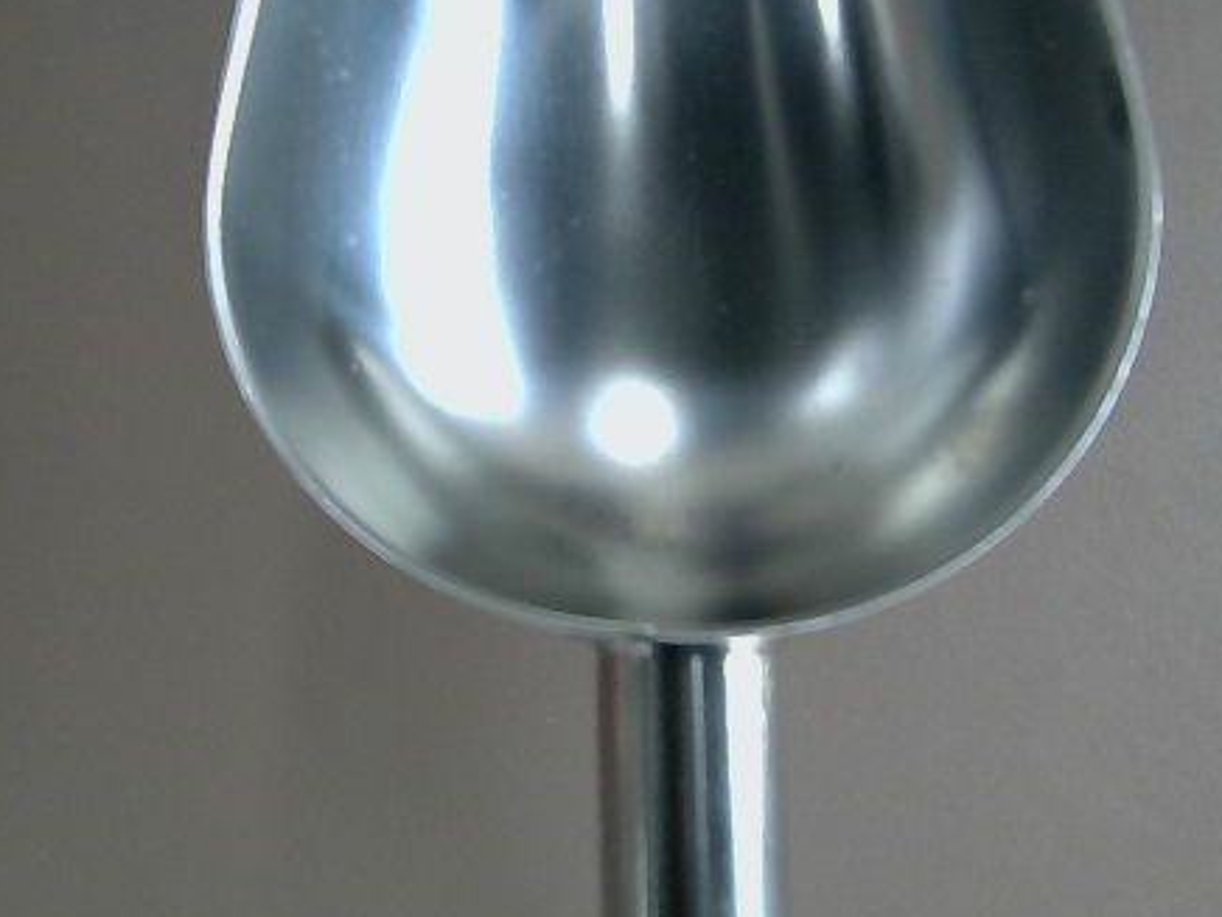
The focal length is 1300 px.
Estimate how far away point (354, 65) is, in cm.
14.0
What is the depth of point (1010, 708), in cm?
31.1
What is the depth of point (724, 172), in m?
0.144
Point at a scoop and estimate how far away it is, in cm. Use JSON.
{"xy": [685, 203], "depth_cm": 14.3}
